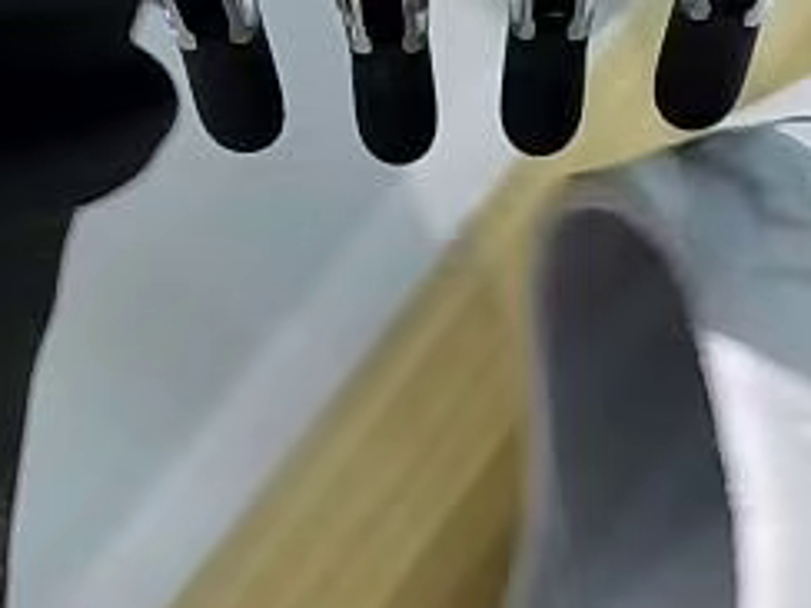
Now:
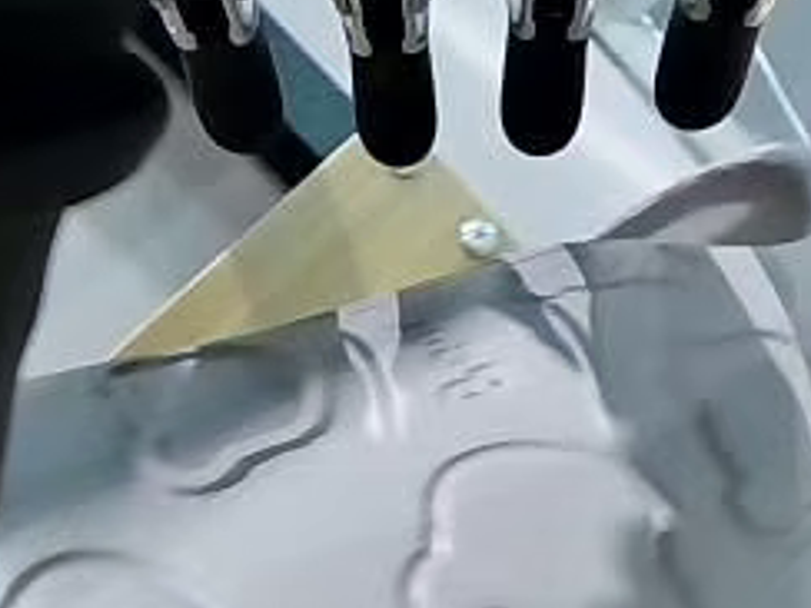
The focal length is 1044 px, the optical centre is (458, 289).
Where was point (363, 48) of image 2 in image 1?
on the gripper
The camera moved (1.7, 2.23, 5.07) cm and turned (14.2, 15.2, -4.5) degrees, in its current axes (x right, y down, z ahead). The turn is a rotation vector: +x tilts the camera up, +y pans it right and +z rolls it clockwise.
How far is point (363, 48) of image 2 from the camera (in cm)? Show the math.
Match in image 1: it moves with the camera, so can't triangulate
Depth ≈ 16.4 cm
